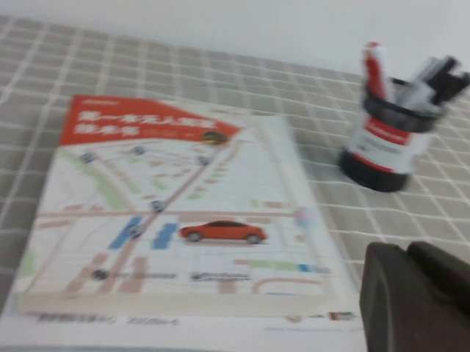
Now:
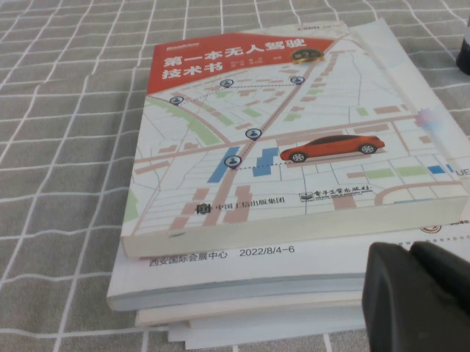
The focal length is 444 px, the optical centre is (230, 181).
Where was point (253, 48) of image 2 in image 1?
[169, 119]
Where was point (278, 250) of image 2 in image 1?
[164, 322]
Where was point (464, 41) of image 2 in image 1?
[343, 148]
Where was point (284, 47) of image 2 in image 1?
[196, 125]
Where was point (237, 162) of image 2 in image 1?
[139, 232]
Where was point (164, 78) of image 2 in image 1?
[78, 131]
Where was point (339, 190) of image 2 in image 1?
[224, 274]
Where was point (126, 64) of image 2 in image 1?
[37, 99]
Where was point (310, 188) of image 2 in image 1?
[200, 268]
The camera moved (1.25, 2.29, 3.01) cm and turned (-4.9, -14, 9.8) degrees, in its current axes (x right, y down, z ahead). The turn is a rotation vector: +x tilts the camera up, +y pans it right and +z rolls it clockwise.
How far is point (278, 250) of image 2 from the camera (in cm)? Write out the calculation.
Same point in image 1: (164, 322)
Lens distortion: small
With the camera's turn undone = (164, 322) rotated by (4.9, 14, -9.8) degrees = (294, 281)
Shift in y = 281 − 250 = 31 px
Pixels from centre = 281 − 181 = 100 px
Depth = (focal length × move down − pixels from centre × move ahead) ÷ shift = (444 × 2.29 − 100 × 3.01) ÷ 31 = (1016.76 − 301) ÷ 31 = 715.76 ÷ 31 = 23.1 cm
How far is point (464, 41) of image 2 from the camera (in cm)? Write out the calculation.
Same point in image 1: (343, 148)
Lens distortion: small
With the camera's turn undone = (343, 148) rotated by (4.9, 14, -9.8) degrees = (459, 73)
Shift in y = 73 − 41 = 32 px
Pixels from centre = 73 − 181 = -108 px
Depth = (focal length × move down − pixels from centre × move ahead) ÷ shift = (444 × 2.29 − (-108) × 3.01) ÷ 32 = (1016.76 − (-325.08)) ÷ 32 = 1341.84 ÷ 32 = 41.9 cm
